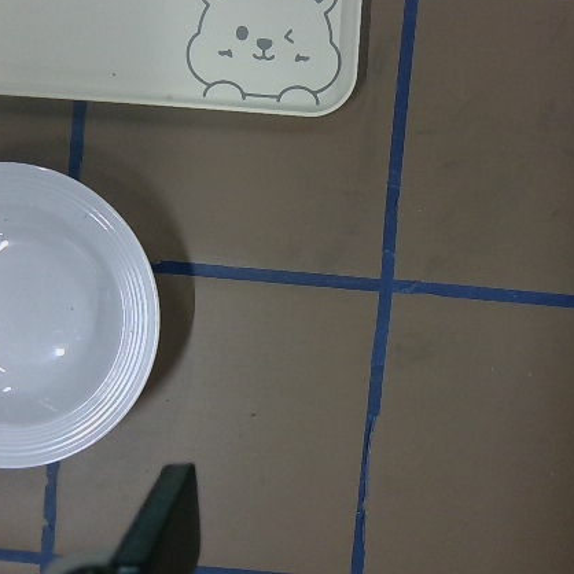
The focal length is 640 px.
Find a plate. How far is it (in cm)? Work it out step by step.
Location: (30, 316)
Endpoints: (28, 165), (28, 466)
Apparent span = 466 - 165 = 301 px
True span ≈ 22.1 cm
Distance = focal length · true span / apparent span = 640 · 22.1 / 301 = 47.0 cm
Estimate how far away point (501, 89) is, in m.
0.487
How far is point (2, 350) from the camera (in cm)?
48.8
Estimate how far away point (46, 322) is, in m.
0.488
